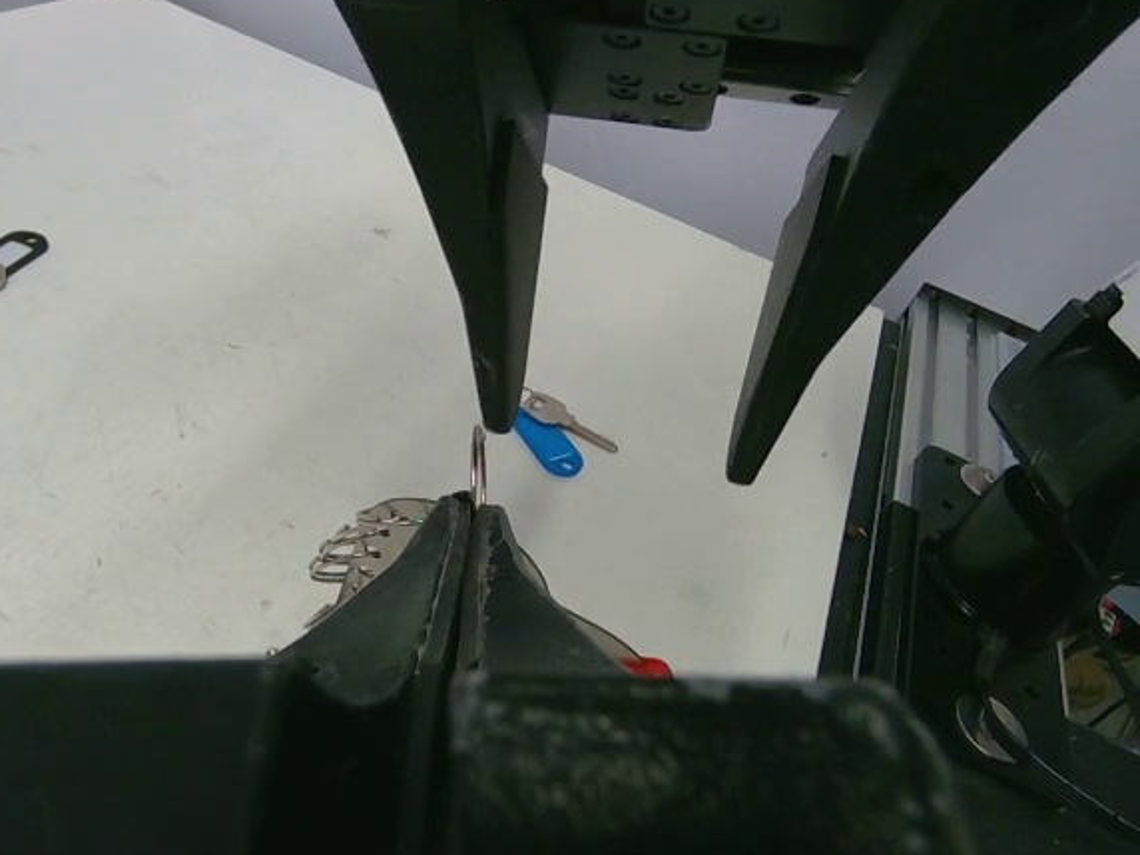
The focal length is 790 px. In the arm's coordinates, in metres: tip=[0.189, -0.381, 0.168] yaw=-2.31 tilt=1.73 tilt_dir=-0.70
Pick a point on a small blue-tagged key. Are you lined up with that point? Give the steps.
Small blue-tagged key: pixel (549, 443)
Going straight down, the gripper lands at: (371, 832)
Error right in the picture ≈ 0.061 m
Error up in the picture ≈ 0.188 m
Picture right, in the arm's axes = (cos(yaw), sin(yaw)) = (cos(-2.31), sin(-2.31)) = (-0.674, -0.739)
Picture up, in the arm's axes = (-sin(yaw), cos(yaw)) = (0.739, -0.674)
Move = error right · picture right + error up · picture up = 0.061 · (-0.674, -0.739) + 0.188 · (0.739, -0.674) = (0.098, -0.172) m
Goal = tip + move = (0.189, -0.381) + (0.098, -0.172) = (0.287, -0.553) m
Distance to move = √(0.098² + (-0.172)²) = 0.198 m
Lined up (within 0.02 m)? 0.198 ≥ 0.02, so no
